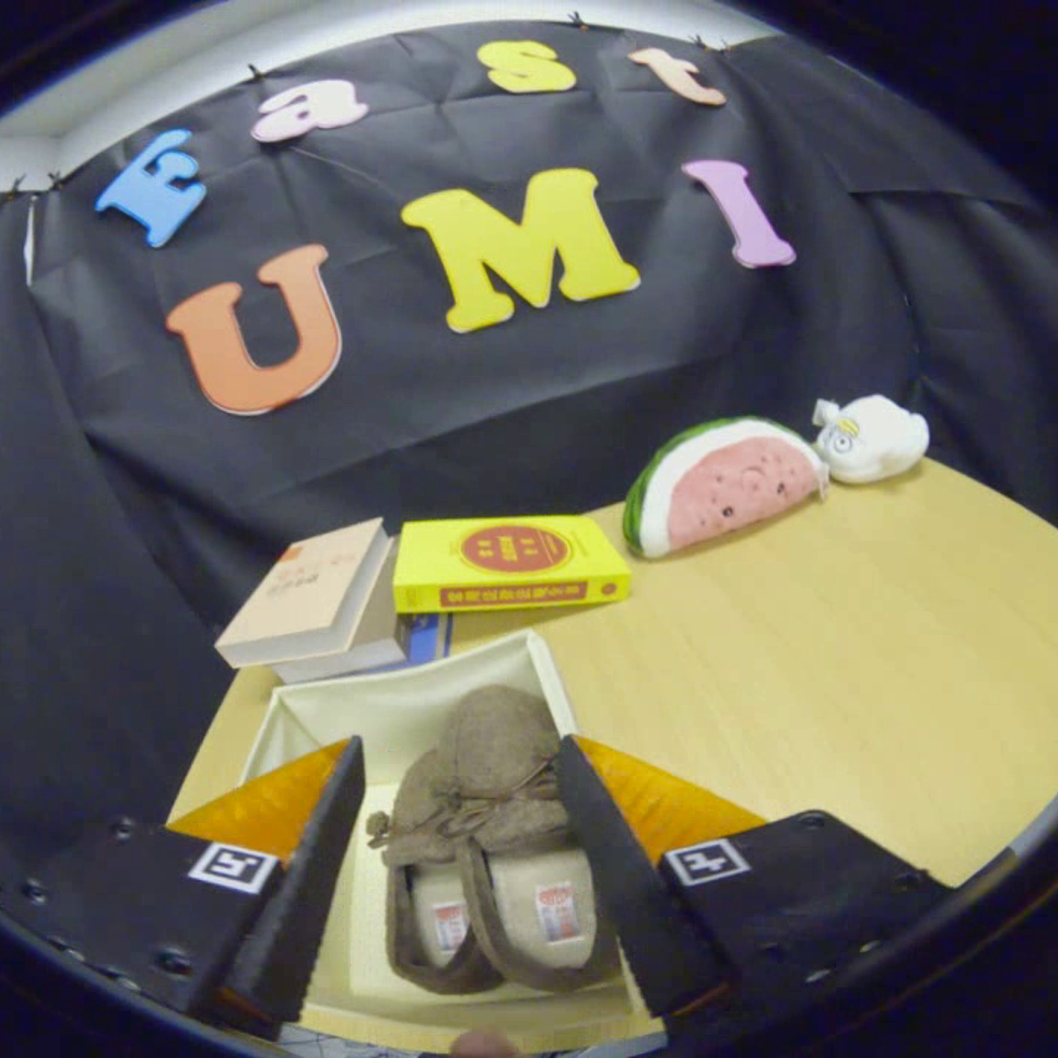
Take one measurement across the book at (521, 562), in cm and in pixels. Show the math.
Physical size ≈ 26.5 cm
Opposite edges: (396, 567), (622, 558)
Apparent size = √((622 − 396)² + (567 − 558)²) = 226 px
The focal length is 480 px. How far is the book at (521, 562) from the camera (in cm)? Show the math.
Depth = focal length × physical size / apparent size = 480 × 26.5 / 226 = 56.3 cm
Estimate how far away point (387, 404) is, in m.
0.79
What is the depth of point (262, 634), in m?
0.48
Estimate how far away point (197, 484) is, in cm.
81.4
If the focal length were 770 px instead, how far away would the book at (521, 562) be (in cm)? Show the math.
Depth = focal length × physical size / apparent size = 770 × 26.5 / 226 = 90.3 cm
